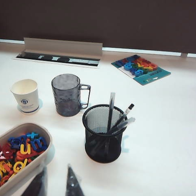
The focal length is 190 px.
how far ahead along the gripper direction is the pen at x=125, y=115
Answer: 23.8 centimeters.
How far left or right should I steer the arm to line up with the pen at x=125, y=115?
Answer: Right by 10.8 centimeters.
